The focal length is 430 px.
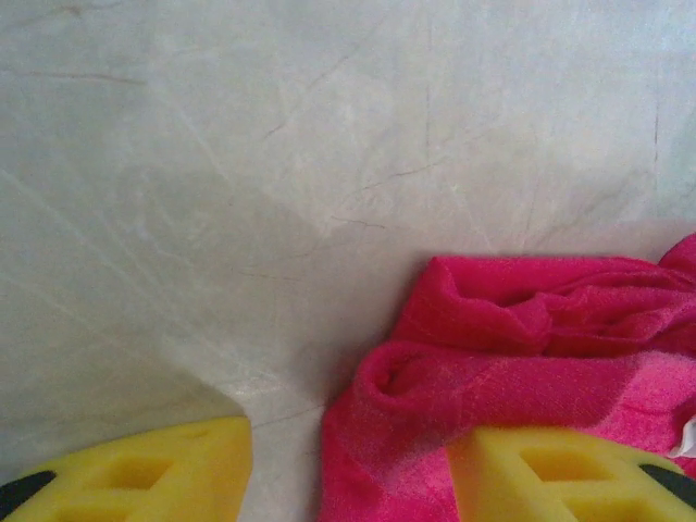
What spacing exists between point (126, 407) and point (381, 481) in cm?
5.2

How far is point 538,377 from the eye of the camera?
80 millimetres

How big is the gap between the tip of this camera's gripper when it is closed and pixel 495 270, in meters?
0.052

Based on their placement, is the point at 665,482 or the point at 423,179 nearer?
the point at 665,482

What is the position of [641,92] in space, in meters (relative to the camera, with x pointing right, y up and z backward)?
(0.082, 0.047, -0.116)

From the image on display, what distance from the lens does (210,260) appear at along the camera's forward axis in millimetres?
66

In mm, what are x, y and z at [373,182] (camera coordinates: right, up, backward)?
(6, 15, -78)

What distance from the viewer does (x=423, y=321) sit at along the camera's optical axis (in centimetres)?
9.5

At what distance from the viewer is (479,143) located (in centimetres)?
8.9

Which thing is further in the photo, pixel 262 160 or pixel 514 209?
pixel 514 209

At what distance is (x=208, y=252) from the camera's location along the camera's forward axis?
0.215 ft

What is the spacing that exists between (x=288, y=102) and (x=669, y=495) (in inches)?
2.96

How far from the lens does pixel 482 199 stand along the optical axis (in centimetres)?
9.7

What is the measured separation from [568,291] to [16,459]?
0.126 meters

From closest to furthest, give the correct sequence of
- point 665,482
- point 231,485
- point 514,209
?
point 665,482 → point 231,485 → point 514,209

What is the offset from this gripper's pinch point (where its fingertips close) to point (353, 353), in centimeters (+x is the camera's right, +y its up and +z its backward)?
(0.2, 1.5, -0.1)

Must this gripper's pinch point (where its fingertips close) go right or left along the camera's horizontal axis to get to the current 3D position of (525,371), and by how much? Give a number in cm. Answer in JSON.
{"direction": "right", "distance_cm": 3.4}

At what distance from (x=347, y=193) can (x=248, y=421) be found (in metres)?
0.049

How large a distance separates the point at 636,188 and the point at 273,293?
0.129 metres

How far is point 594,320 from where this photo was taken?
116 mm

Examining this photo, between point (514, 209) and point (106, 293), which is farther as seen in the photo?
point (514, 209)

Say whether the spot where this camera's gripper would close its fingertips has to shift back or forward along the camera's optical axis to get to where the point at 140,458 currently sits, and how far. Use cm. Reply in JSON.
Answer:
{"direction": "back", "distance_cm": 2.4}

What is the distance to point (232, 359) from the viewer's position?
76mm

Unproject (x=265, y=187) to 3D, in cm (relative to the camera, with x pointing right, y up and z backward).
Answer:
(-1.2, 1.2, -6.6)

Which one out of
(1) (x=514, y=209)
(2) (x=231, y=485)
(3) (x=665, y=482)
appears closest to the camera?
(3) (x=665, y=482)

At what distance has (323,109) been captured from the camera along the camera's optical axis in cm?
6.6

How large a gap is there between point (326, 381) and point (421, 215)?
0.041 metres
